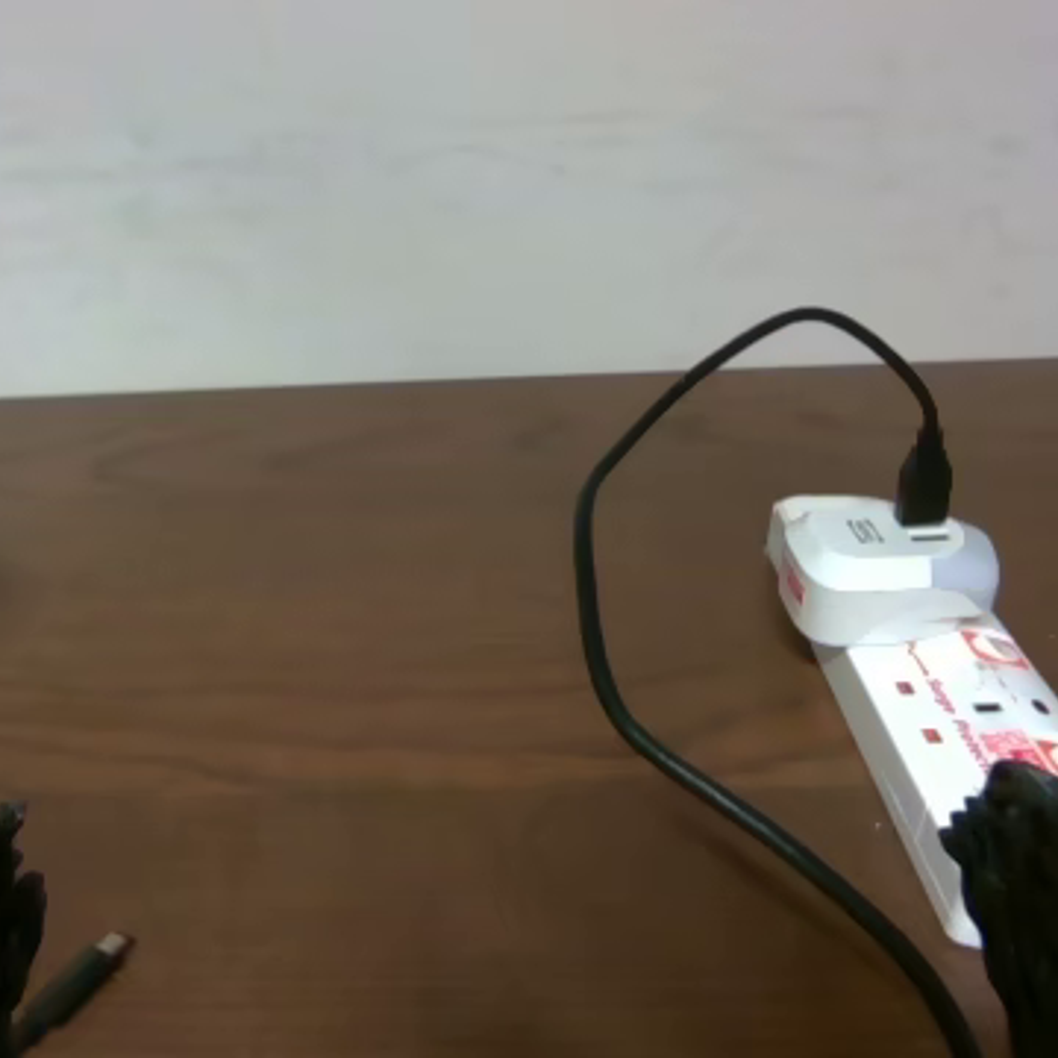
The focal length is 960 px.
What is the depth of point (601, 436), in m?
0.530
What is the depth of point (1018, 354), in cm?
58.3
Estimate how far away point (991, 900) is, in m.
0.083
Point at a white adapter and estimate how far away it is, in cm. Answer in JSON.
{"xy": [886, 583], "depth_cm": 31.4}
